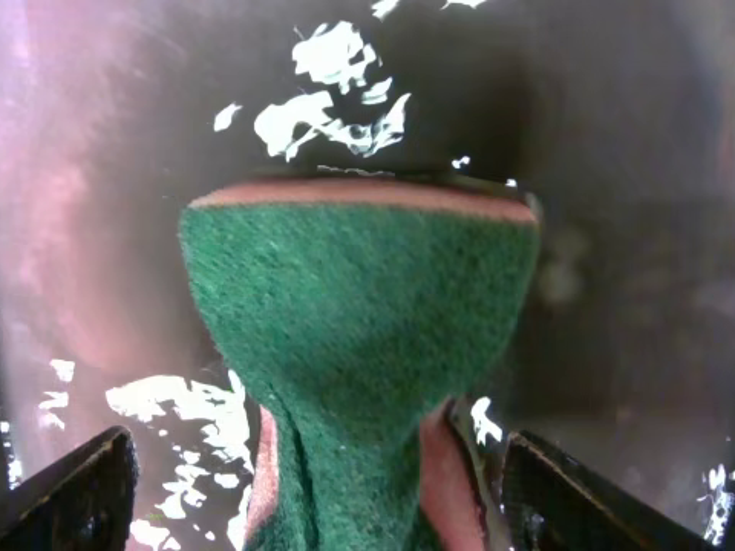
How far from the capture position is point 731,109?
0.09m

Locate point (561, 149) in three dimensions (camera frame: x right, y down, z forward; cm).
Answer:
(3.5, -2.3, 9.3)

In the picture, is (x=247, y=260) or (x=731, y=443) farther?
(x=731, y=443)

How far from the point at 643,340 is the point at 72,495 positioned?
0.10m

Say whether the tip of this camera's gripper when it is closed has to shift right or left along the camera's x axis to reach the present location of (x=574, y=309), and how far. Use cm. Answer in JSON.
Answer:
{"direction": "right", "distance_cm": 5.0}

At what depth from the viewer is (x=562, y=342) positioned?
10.4 cm

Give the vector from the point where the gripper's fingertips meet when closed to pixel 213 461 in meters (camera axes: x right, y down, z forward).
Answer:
(-0.029, 0.013, 0.028)

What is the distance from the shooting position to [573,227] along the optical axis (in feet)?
0.32

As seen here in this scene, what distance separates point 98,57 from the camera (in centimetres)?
9.5

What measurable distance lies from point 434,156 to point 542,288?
33 millimetres

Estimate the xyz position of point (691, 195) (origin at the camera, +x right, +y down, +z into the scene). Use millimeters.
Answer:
(57, -14, 93)

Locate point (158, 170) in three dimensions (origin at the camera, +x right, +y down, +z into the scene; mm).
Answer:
(-44, -22, 101)

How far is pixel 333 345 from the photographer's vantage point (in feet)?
0.26

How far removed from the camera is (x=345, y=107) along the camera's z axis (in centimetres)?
9.4

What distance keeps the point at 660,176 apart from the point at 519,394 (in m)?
0.05

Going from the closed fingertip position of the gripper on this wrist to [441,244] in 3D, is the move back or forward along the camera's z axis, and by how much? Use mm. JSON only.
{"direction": "back", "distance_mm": 18}

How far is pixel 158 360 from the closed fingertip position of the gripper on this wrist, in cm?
4.8

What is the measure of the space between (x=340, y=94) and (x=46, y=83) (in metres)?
0.06

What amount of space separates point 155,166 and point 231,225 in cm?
3.6

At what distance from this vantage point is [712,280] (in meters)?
0.10

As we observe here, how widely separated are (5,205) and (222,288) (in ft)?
0.23

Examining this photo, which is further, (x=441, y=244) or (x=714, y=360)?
(x=714, y=360)

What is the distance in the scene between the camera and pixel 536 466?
0.08 m

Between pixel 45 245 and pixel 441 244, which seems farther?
pixel 45 245

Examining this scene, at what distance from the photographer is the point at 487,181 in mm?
96
